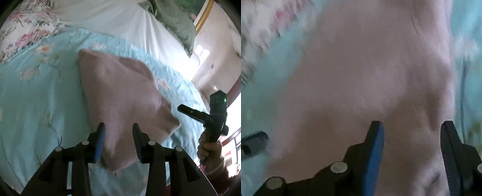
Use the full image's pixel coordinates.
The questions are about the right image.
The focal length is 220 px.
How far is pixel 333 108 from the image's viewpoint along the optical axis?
0.217m

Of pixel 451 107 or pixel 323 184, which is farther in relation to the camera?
pixel 451 107

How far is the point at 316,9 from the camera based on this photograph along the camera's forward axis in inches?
21.25

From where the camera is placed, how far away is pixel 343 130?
0.648 feet

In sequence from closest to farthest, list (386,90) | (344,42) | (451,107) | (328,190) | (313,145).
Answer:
(328,190) → (451,107) → (386,90) → (313,145) → (344,42)

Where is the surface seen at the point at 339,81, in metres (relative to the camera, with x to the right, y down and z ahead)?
(-0.023, -0.017, 0.230)

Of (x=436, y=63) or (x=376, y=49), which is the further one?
(x=376, y=49)

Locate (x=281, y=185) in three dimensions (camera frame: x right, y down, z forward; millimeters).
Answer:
(-33, 35, 78)

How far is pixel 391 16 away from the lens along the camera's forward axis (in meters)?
0.229

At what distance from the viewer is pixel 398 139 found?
0.514ft

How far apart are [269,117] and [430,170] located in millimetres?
340

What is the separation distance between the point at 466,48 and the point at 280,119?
0.242m

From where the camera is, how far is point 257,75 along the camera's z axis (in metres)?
0.570

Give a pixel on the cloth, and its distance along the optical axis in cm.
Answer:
(377, 64), 20.2 cm

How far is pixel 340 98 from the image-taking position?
218 millimetres

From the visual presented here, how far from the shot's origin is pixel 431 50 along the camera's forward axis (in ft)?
0.555

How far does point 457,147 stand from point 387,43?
0.143m

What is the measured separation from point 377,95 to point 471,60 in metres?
0.099
